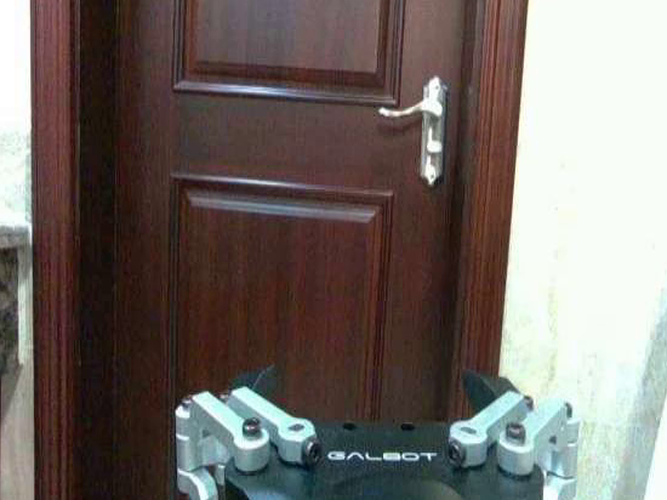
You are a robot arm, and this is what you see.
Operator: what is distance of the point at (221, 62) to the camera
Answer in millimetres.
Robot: Somewhere near 751 millimetres.
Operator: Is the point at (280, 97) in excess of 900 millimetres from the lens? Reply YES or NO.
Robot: NO
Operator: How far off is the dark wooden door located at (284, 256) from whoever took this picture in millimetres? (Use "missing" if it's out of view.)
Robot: Its depth is about 762 millimetres.
